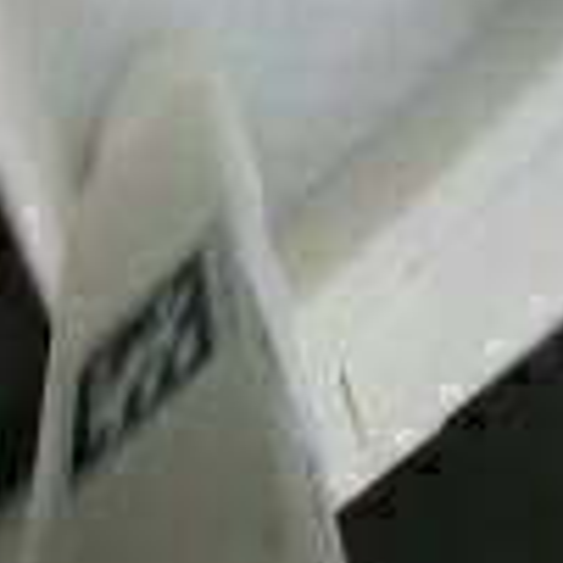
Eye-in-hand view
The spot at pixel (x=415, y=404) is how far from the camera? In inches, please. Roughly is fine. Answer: It's about 7in away.
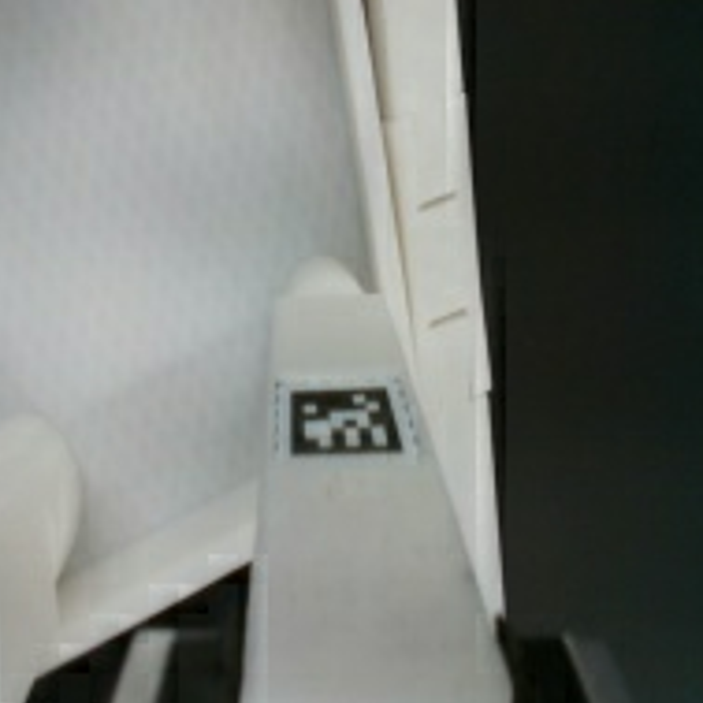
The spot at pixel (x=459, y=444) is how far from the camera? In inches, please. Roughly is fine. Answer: It's about 7in away.
